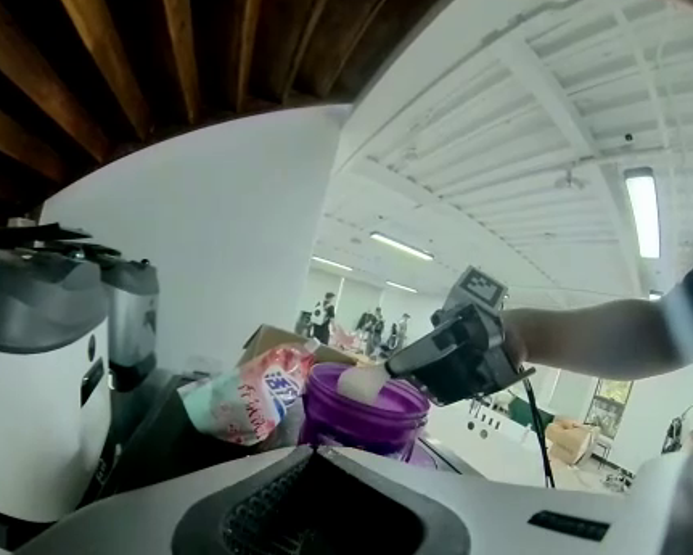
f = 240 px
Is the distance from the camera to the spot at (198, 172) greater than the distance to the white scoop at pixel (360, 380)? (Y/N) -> Y.
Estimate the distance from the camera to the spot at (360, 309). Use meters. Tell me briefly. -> Estimated at 5.89 metres.
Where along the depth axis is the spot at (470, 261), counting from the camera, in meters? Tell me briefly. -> 4.32 metres or so.
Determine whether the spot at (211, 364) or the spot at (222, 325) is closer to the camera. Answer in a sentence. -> That would be the spot at (211, 364).
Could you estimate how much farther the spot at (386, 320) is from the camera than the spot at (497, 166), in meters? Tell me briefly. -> 3.95 metres.
